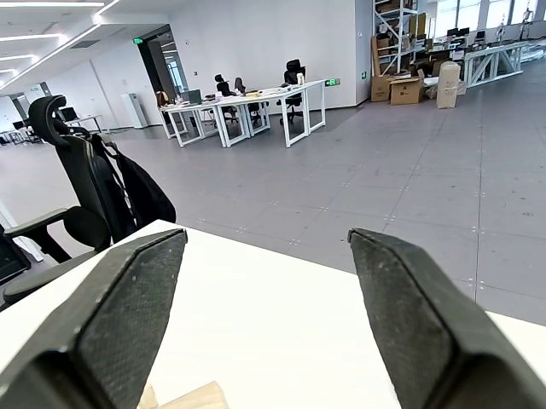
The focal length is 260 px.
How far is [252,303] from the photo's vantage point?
1.281 ft

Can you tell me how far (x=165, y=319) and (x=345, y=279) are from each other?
347mm

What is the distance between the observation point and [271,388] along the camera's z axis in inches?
11.28

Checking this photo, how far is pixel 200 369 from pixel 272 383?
0.093 metres

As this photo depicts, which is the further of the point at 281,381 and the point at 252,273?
the point at 252,273

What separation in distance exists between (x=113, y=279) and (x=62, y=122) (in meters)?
1.080

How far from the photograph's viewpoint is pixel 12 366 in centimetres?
4.4

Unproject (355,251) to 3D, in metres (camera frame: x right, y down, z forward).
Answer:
(0.032, 0.011, 0.096)

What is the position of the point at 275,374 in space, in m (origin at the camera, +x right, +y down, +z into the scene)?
(0.006, 0.177, 0.299)

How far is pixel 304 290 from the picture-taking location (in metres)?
0.390

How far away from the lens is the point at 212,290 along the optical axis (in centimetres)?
43.2

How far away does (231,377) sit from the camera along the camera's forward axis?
1.003 ft

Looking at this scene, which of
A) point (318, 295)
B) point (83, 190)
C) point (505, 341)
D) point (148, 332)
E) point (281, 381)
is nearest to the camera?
point (505, 341)

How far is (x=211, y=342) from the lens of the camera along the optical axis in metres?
0.350

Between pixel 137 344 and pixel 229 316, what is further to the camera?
pixel 229 316

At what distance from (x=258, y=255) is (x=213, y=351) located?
0.608 ft

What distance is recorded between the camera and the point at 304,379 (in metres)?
0.288
